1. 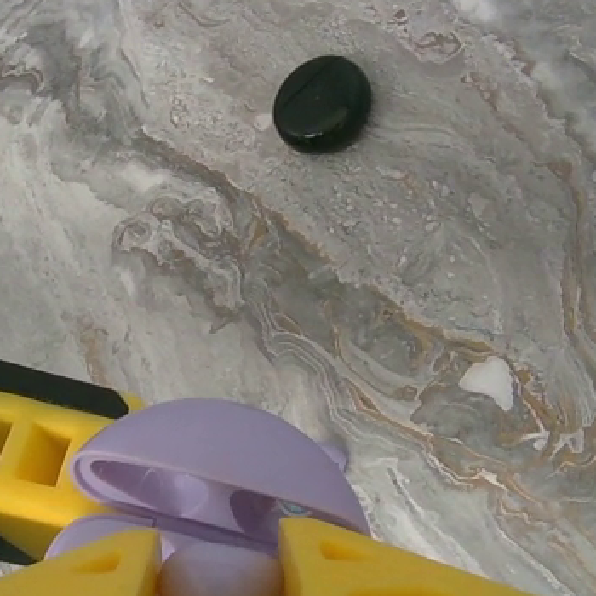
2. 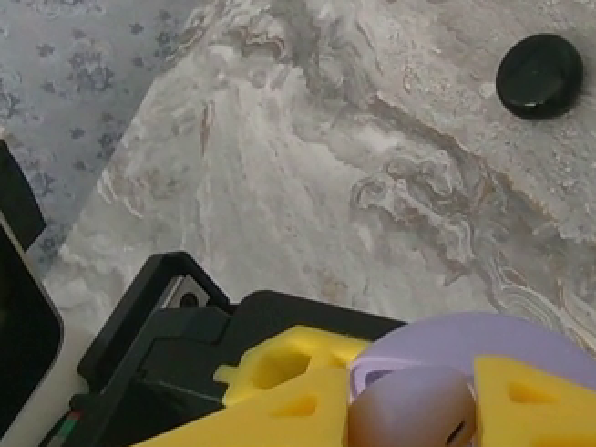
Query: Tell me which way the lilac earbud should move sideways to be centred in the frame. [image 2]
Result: left
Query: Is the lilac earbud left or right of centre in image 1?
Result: left
